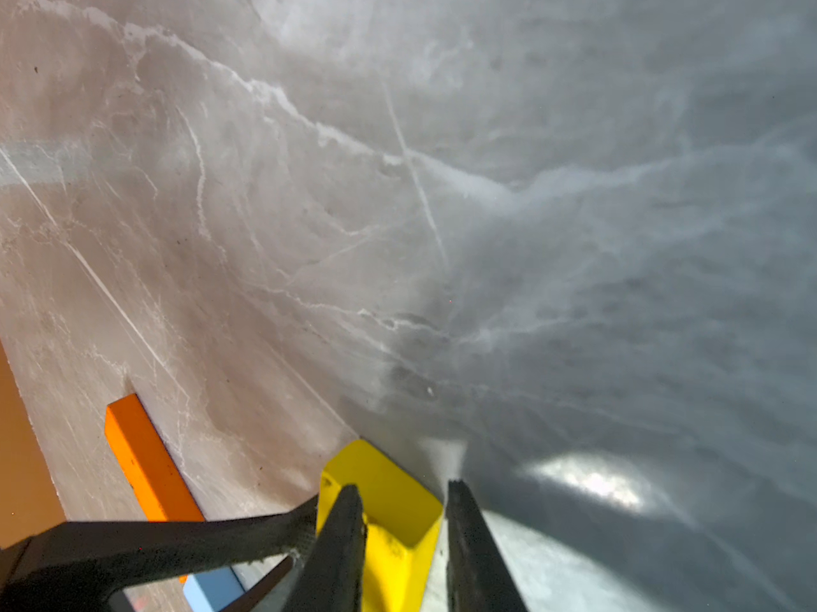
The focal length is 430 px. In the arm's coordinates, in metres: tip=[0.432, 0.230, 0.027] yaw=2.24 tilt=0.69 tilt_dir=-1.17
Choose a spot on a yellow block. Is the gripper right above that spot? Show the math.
Yellow block: pixel (403, 510)
Going straight down, the gripper lands at: (439, 475)
Error right in the image ≈ -0.004 m
Error up in the image ≈ -0.007 m
Image right, in the arm's axes = (cos(yaw), sin(yaw)) = (cos(2.24), sin(2.24)) = (-0.620, 0.784)
Image up, in the arm's axes = (-sin(yaw), cos(yaw)) = (-0.784, -0.620)
Move = error right × image right + error up × image up = -0.004 × (-0.620, 0.784) + (-0.007) × (-0.784, -0.620) = (0.008, 0.001) m
New position = tip + move = (0.432, 0.230) + (0.008, 0.001) = (0.440, 0.231) m
Distance to move = √(0.008² + 0.001²) = 0.008 m
Lined up (within 0.02 m)? 0.008 < 0.02, so yes
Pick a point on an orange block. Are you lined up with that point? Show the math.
Orange block: pixel (166, 500)
Going straight down, the gripper lands at: (439, 475)
Error right in the image ≈ -0.150 m
Error up in the image ≈ -0.089 m
Image right, in the arm's axes = (cos(yaw), sin(yaw)) = (cos(2.24), sin(2.24)) = (-0.620, 0.784)
Image up, in the arm's axes = (-sin(yaw), cos(yaw)) = (-0.784, -0.620)
Move = error right × image right + error up × image up = -0.150 × (-0.620, 0.784) + (-0.089) × (-0.784, -0.620) = (0.163, -0.062) m
New position = tip + move = (0.432, 0.230) + (0.163, -0.062) = (0.595, 0.168) m
Distance to move = √(0.163² + (-0.062)²) = 0.174 m
Lined up (within 0.02 m)? 0.174 ≥ 0.02, so no
